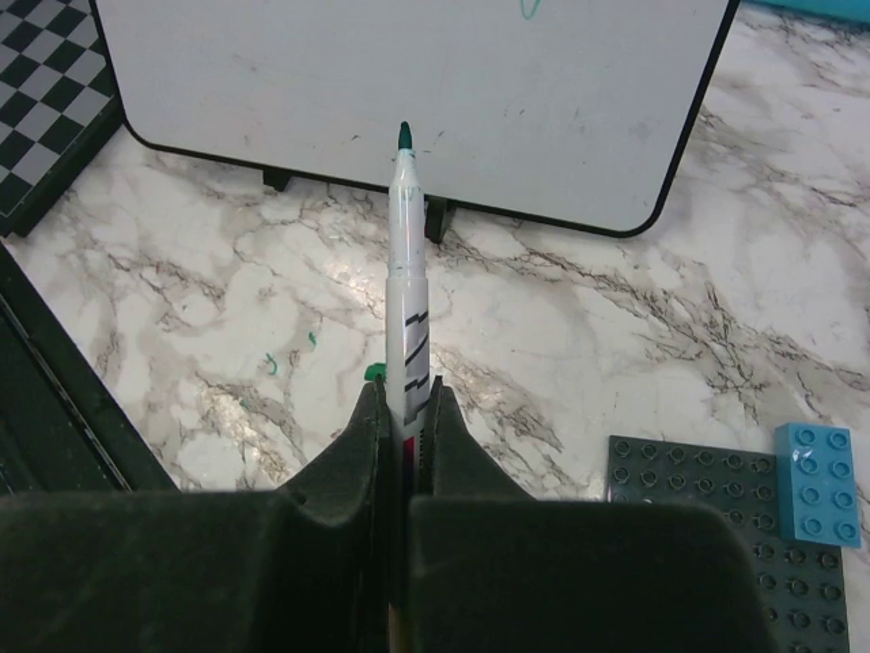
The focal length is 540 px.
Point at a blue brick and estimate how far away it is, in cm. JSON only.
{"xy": [813, 455], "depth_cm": 29.6}
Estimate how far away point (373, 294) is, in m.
0.41
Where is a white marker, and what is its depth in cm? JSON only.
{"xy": [405, 268], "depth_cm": 12.0}
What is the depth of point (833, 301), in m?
0.35
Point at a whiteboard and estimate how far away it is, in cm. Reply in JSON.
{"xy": [548, 109], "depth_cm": 33.6}
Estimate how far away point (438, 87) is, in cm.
34.7
